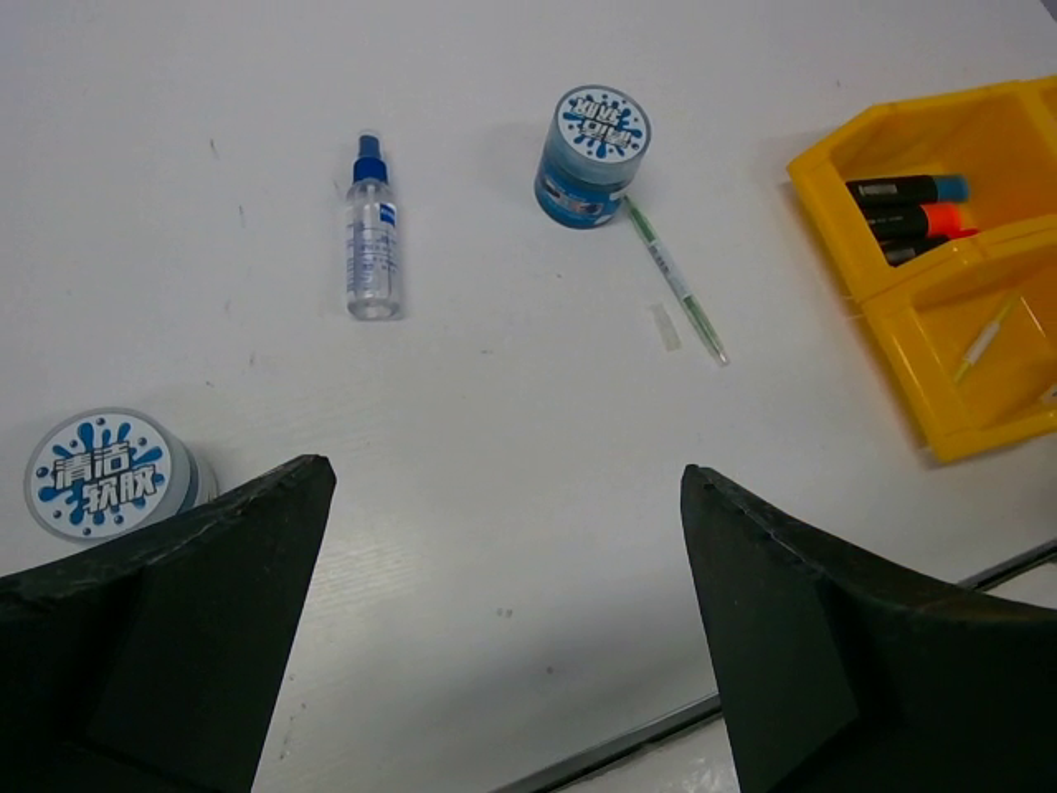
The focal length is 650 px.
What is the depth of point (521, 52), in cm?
50.6
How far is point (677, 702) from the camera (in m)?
0.37
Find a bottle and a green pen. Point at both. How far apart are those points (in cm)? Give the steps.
Bottle: at (372, 268), depth ≈ 39.2 cm
Green pen: at (654, 246), depth ≈ 46.3 cm
Offset in the image plane ≈ 18.7 cm
Depth offset = 46.3 - 39.2 = 7.1 cm
Straight-line distance = √(offset in the image plane² + depth offset²) = √(18.7² + 7.1²) = 20.0 cm
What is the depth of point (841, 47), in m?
0.57
